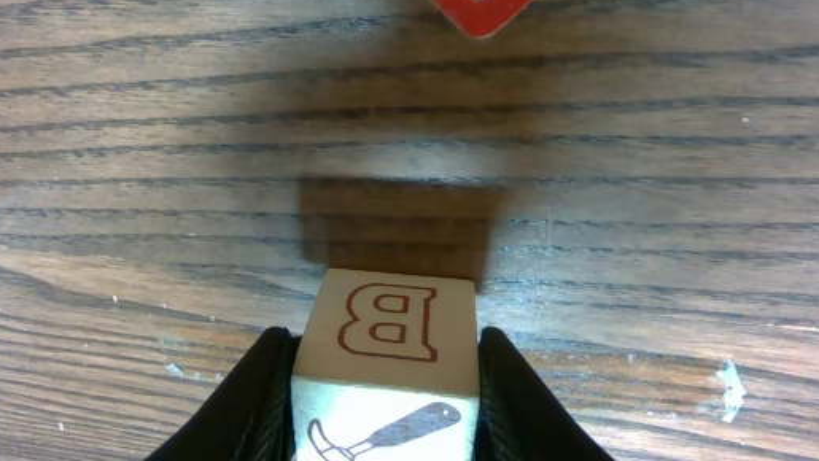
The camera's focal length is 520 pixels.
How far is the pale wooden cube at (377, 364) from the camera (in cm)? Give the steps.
Real span ≈ 2.9 cm
Opposite edges: (294, 364), (477, 364)
Span in pixels = 477 - 294 = 183 px
Distance from the camera = focal length × real span / span in pixels = 520 × 2.9 / 183 = 8.2 cm
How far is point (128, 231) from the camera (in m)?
0.11
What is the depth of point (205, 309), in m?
0.12
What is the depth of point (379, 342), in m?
0.09
